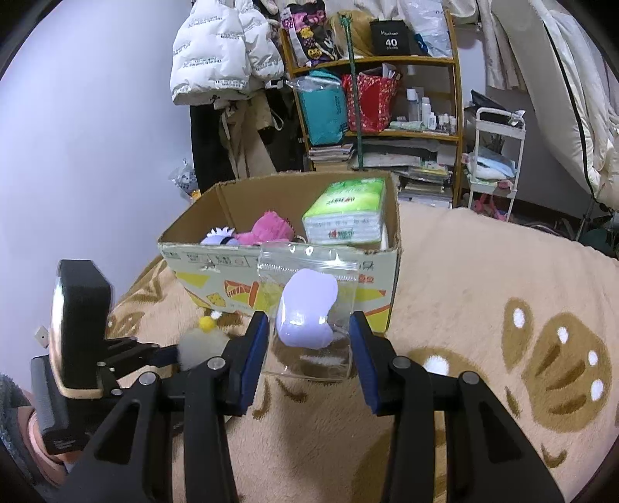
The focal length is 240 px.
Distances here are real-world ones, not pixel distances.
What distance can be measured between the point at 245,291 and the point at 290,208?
0.460 feet

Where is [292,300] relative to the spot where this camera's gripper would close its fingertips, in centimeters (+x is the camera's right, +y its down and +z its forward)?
(-1.0, -1.3, 0.1)

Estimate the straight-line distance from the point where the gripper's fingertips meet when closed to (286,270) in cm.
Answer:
3.3

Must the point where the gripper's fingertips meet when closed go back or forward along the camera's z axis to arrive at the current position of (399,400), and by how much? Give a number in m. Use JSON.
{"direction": "back", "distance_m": 0.067}

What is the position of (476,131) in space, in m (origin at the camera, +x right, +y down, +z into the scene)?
(0.553, -0.414, 0.560)

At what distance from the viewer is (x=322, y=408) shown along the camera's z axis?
0.605 feet

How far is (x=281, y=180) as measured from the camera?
0.298 meters

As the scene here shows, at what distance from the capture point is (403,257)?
1.009 feet

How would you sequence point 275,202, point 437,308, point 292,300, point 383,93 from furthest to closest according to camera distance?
point 383,93 → point 275,202 → point 437,308 → point 292,300

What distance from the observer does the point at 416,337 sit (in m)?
0.217

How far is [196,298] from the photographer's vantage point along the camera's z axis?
280 mm

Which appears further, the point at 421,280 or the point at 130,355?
the point at 421,280

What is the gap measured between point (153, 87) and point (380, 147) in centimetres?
117.0

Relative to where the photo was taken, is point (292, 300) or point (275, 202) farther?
point (275, 202)

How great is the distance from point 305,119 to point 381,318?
96.2 centimetres

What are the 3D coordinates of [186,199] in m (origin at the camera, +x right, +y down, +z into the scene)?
(-0.667, -0.313, 1.152)

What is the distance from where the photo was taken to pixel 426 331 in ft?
0.720

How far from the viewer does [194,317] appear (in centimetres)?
28.7

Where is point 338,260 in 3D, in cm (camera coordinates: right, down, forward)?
(1.7, 0.2, 14.1)

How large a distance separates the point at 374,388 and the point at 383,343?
2.3cm

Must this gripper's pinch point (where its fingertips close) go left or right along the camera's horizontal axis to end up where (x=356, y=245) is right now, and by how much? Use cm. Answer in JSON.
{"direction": "right", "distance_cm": 3.2}

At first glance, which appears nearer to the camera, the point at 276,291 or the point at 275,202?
the point at 276,291

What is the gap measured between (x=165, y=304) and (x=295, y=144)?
101.6cm

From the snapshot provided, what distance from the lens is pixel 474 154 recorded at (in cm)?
67.1

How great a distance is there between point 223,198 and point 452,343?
0.352 m

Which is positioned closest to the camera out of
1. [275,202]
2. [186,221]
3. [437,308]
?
[437,308]

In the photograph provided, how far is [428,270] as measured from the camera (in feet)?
0.921
